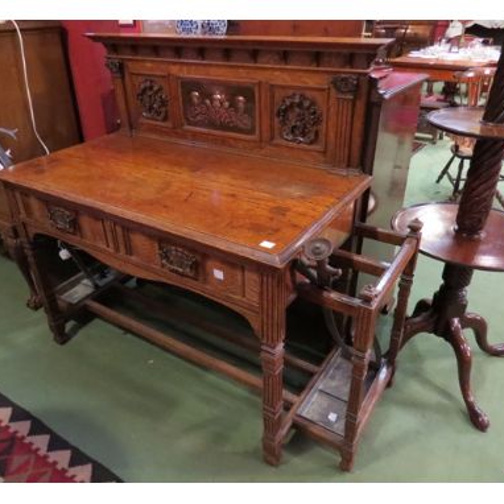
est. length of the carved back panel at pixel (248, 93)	3 ft.
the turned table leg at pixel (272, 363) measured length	2 ft.
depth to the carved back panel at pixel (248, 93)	9 ft.
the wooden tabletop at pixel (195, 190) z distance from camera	8 ft.
